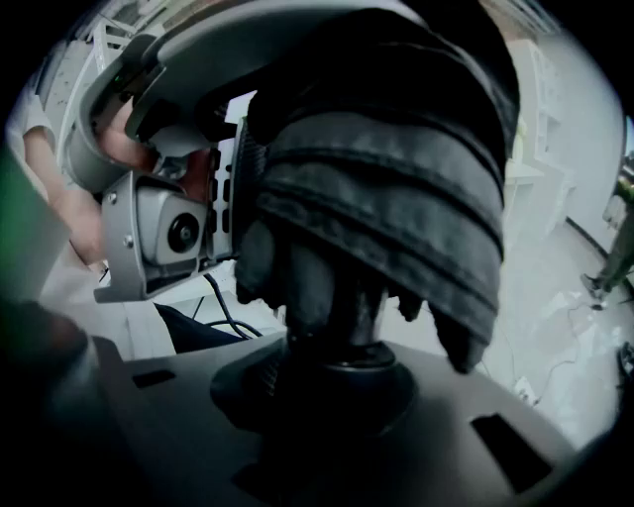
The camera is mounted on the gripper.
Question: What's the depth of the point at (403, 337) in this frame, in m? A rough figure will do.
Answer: From the lens, the point at (403, 337) is about 0.80 meters away.

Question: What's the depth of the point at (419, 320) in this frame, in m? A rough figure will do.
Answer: From the lens, the point at (419, 320) is about 0.82 meters away.

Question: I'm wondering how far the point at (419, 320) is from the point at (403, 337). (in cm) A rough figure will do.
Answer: Straight-line distance, the point at (403, 337) to the point at (419, 320): 15 centimeters.

